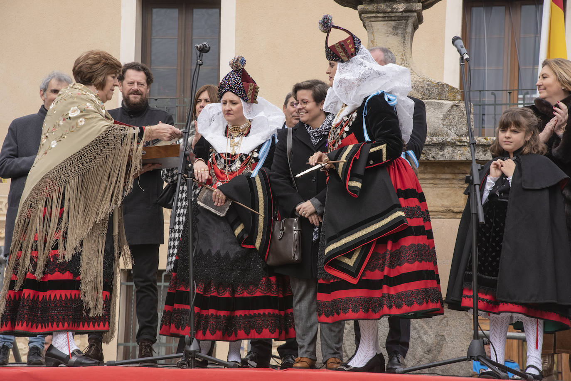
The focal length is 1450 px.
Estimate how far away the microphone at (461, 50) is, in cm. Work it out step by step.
Edges: (456, 35), (467, 61)
Actual span across the line of sight ≈ 15.7 cm
Span in the image = √((467 - 456)² + (61 - 35)²) = 28 px
Depth = focal length · actual span / span in the image = 1450 · 15.7 / 28 = 813.0 cm
